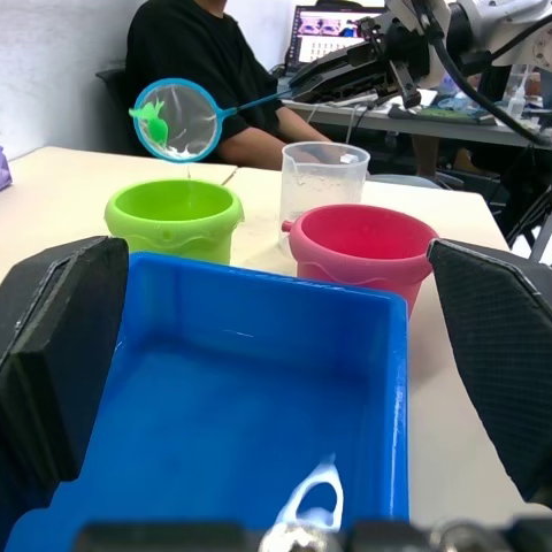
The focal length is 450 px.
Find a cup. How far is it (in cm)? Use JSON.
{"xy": [323, 183], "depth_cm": 40.4}
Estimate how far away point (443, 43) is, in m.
0.304
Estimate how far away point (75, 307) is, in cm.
6.8
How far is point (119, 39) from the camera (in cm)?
97.7
